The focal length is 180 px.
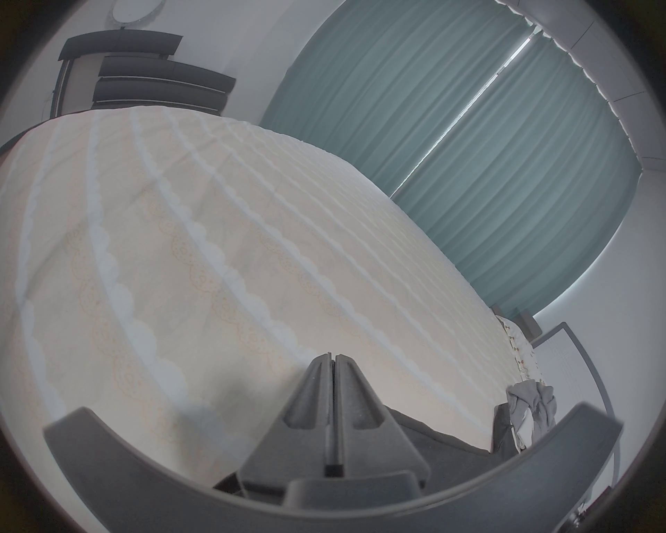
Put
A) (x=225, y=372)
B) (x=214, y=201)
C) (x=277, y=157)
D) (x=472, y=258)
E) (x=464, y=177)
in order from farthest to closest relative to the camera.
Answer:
(x=472, y=258), (x=464, y=177), (x=277, y=157), (x=214, y=201), (x=225, y=372)

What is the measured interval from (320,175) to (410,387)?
49.1 cm

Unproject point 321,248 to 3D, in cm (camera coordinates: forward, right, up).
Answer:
(23.0, -1.5, 2.4)

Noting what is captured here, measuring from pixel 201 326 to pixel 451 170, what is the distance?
156.7 centimetres

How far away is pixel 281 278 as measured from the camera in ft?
0.531

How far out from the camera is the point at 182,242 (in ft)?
0.394

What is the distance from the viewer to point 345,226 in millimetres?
321

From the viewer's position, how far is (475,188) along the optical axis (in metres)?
1.041

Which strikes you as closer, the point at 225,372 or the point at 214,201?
the point at 225,372

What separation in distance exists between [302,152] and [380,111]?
114.9cm

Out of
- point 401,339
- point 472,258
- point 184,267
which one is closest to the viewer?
point 184,267

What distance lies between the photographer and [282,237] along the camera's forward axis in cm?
19.9

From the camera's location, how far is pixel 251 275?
0.474ft

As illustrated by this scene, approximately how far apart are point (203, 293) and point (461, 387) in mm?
357

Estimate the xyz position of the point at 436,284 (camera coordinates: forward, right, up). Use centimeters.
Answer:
(44.3, 27.9, -4.8)

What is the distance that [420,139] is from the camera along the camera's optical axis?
43.30 inches

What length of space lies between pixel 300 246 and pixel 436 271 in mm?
506

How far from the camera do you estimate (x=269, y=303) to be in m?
0.138

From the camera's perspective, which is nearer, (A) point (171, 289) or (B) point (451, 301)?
(A) point (171, 289)

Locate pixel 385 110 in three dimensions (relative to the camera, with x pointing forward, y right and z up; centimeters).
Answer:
(111.6, 41.8, 123.7)

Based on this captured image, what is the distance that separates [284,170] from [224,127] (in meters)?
0.209

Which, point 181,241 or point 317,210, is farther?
point 317,210

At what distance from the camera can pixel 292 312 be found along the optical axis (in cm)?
14.6
